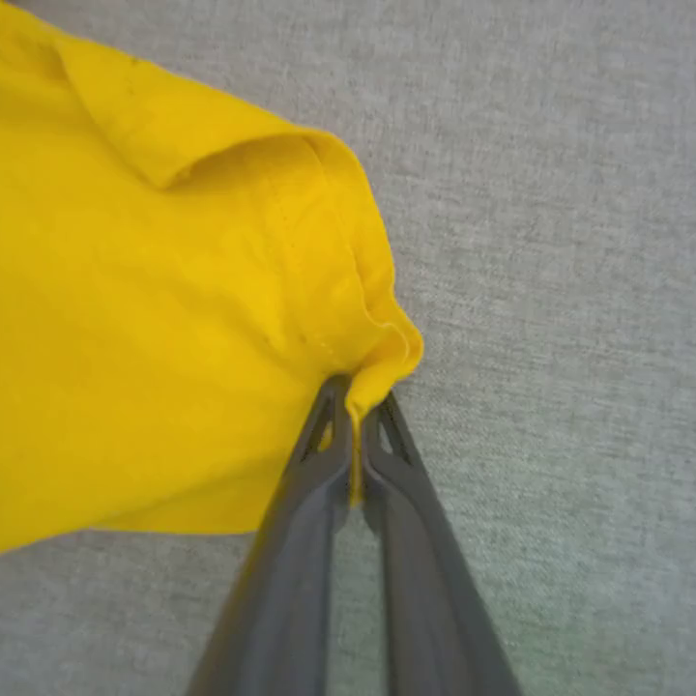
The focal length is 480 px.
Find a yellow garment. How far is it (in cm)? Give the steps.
Pixel: (110, 238)
Edge pixels: (65, 34), (72, 528)
Apparent span = √((72 − 65)² + (528 − 34)²) = 494 px
Actual span ≈ 11.1 cm
Distance = focal length × actual span / apparent span = 480 × 11.1 / 494 = 10.8 cm
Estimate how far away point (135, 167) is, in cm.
10.9
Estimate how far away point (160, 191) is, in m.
0.109
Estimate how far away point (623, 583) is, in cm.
9.4
